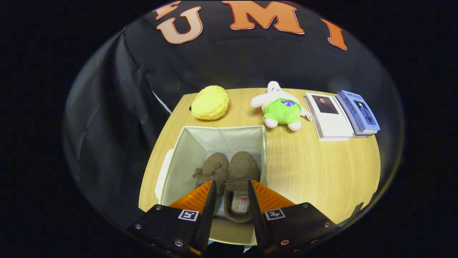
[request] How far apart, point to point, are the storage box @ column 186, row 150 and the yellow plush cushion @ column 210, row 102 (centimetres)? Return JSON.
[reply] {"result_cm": 23.3}
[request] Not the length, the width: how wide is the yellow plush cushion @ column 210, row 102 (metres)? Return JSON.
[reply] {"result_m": 0.149}
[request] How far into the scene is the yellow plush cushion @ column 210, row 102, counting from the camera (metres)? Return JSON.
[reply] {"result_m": 0.415}
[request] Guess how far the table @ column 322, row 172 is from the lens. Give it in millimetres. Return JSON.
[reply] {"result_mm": 279}
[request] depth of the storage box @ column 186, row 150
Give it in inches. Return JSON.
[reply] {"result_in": 10.6}
